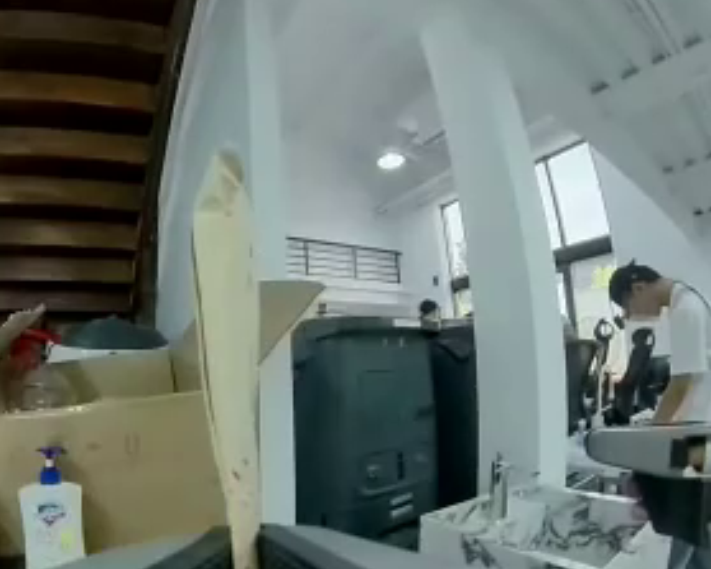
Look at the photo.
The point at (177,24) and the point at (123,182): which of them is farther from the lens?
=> the point at (123,182)
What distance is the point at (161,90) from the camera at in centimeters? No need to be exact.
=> about 152cm
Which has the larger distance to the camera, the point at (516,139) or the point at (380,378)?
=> the point at (516,139)
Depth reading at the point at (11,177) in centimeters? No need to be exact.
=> about 144cm
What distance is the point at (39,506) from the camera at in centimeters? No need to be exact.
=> about 34cm
